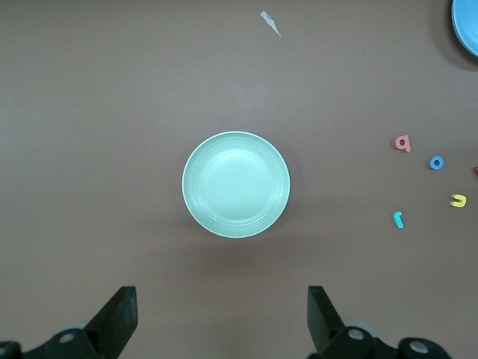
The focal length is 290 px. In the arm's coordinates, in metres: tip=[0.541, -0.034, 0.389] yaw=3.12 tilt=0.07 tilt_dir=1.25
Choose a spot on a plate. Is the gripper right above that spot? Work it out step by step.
Plate: at (236, 181)
Going straight down, the gripper lands at: (240, 184)
Error right in the image ≈ -0.007 m
Error up in the image ≈ 0.006 m
Image right, in the arm's axes = (cos(yaw), sin(yaw)) = (cos(3.12), sin(3.12)) = (-1.000, 0.022)
Image up, in the arm's axes = (-sin(yaw), cos(yaw)) = (-0.022, -1.000)
Move = error right · image right + error up · image up = -0.007 · (-1.000, 0.022) + 0.006 · (-0.022, -1.000) = (0.007, -0.006) m
Goal = tip + move = (0.541, -0.034) + (0.007, -0.006) = (0.548, -0.040) m
Length of the move = √(0.007² + (-0.006)²) = 0.009 m
Lined up (within 0.02 m)? 0.009 < 0.02, so yes
